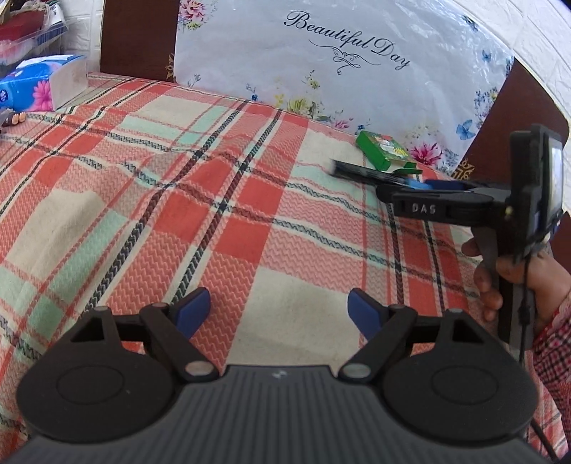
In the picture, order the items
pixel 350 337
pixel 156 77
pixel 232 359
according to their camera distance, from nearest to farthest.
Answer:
pixel 232 359 → pixel 350 337 → pixel 156 77

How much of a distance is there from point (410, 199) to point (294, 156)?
0.117 meters

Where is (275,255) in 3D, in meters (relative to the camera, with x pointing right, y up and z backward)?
(-0.001, -0.017, -0.176)

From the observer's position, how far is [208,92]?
0.319m

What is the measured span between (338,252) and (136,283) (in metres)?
0.140

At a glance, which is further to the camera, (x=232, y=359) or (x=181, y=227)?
(x=181, y=227)

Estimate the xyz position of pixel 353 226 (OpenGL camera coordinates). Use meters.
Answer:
(0.063, 0.003, -0.214)

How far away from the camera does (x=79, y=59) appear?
0.738 ft

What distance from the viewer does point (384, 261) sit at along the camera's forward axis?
7.77 inches

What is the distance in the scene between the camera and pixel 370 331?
0.104 m

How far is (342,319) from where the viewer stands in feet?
0.519

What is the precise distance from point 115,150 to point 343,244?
211 mm

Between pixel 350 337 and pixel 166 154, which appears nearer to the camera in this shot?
pixel 350 337

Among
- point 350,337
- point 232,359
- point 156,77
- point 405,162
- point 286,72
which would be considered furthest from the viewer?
point 156,77

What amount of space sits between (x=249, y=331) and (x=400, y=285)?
0.119m

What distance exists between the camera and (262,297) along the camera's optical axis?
0.156 metres

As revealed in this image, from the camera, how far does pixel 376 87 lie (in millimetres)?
294

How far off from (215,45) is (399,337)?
0.374 meters

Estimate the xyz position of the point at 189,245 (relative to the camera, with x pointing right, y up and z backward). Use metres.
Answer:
(-0.057, -0.010, -0.165)

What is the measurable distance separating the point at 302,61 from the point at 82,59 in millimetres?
306

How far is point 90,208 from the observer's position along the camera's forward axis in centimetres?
15.1

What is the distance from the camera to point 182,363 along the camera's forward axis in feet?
0.198

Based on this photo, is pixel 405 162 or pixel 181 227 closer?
pixel 181 227
